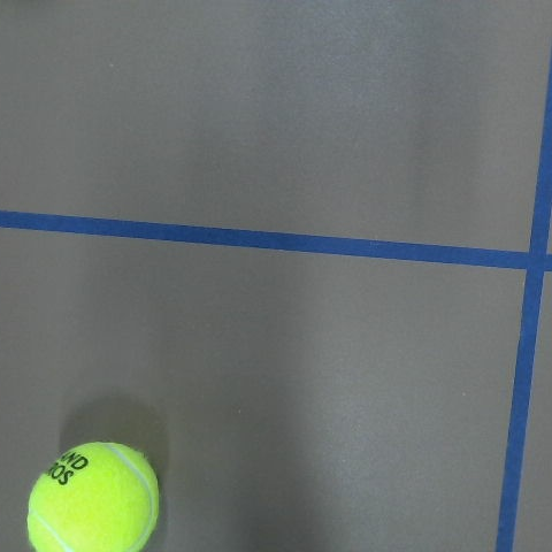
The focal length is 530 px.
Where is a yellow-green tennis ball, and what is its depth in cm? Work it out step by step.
Position in the image: (94, 499)
Edge pixels: (30, 497), (158, 497)
Span in pixels = 158 - 30 = 128 px
Physical span: about 6.5 cm
Distance = focal length * physical span / span in pixels = 530 * 6.5 / 128 = 26.9 cm
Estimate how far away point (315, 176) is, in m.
0.31
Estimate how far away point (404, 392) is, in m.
0.32
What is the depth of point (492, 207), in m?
0.31
